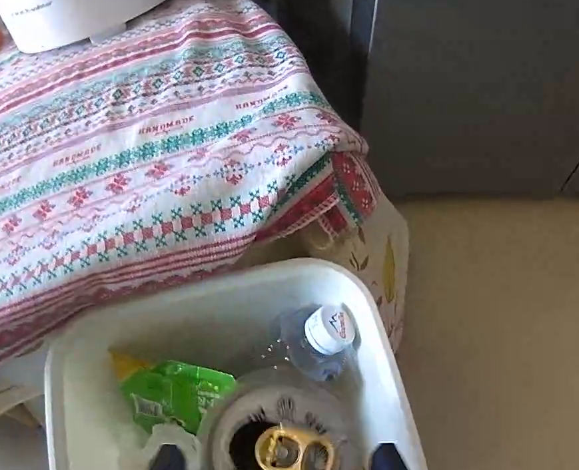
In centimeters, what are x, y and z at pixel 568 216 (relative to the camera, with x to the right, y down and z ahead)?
(52.1, -7.3, 65.1)

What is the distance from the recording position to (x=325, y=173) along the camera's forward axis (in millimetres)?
243

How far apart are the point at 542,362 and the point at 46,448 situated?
2.336ft

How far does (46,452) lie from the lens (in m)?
0.422

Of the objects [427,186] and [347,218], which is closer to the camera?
[347,218]

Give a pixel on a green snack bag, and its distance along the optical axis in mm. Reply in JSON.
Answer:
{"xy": [170, 393], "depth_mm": 269}

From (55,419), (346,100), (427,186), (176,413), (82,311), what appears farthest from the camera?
(427,186)

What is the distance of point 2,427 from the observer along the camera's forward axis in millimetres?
440

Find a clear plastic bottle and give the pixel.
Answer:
[324, 340]

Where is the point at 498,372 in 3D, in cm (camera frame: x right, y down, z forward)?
(28.7, 17.0, 48.2)

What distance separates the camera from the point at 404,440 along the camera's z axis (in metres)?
0.204

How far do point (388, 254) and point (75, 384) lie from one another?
27.1cm

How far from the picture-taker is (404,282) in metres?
0.398

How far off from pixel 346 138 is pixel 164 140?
0.121 m

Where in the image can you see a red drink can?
(284,460)

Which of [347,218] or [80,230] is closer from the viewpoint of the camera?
[80,230]

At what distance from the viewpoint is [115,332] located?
0.855 feet

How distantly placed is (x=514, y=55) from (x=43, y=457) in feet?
2.547

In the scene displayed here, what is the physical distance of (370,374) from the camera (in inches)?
9.70

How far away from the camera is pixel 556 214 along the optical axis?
2.129 feet

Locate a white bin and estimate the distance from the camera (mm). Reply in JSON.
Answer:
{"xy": [224, 293], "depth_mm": 265}

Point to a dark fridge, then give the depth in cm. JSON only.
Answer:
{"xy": [510, 47], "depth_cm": 38.9}
